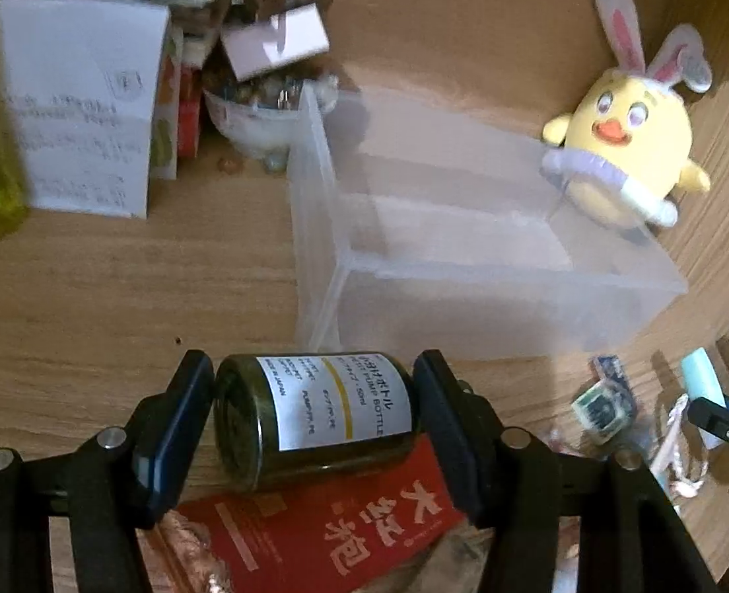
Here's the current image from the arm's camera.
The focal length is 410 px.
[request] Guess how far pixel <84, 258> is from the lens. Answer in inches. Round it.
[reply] Roughly 7 inches.
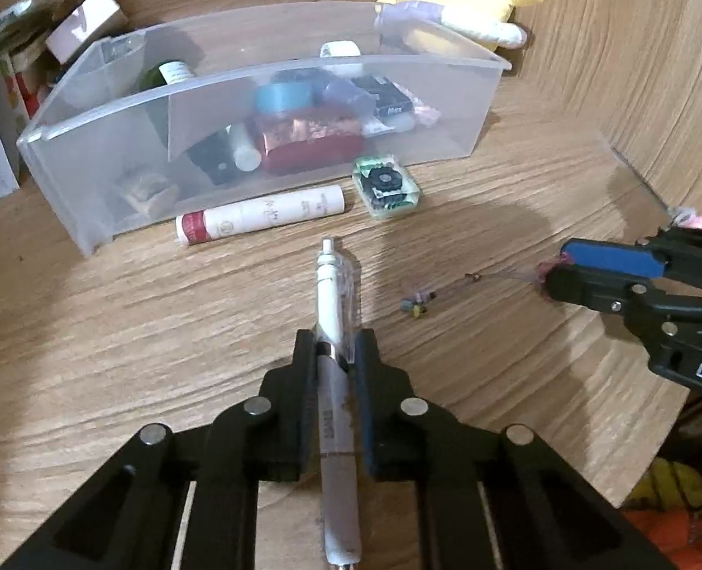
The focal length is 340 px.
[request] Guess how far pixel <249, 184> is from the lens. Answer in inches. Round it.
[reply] Roughly 7 inches.
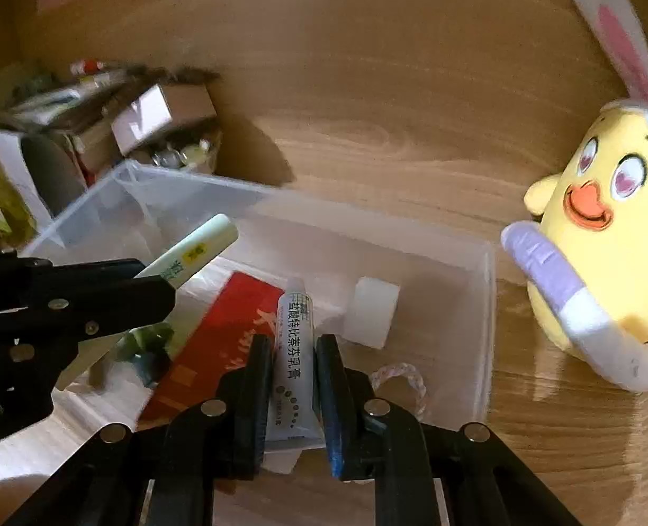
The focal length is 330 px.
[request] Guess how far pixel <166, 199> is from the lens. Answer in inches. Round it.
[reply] Roughly 9 inches.
